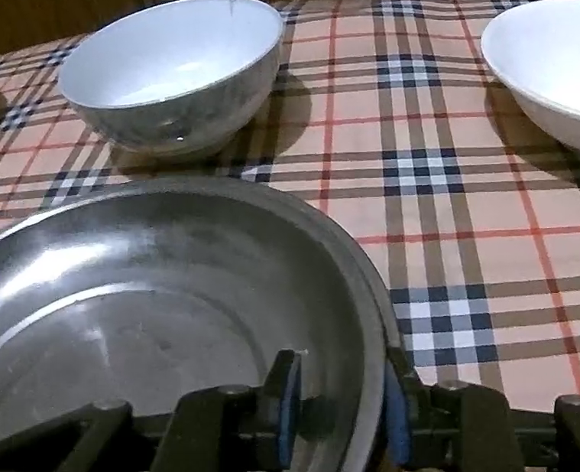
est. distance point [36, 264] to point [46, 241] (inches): 0.4
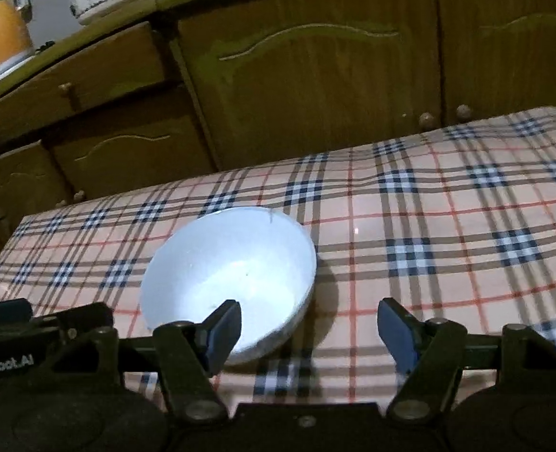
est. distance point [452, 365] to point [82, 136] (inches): 27.9
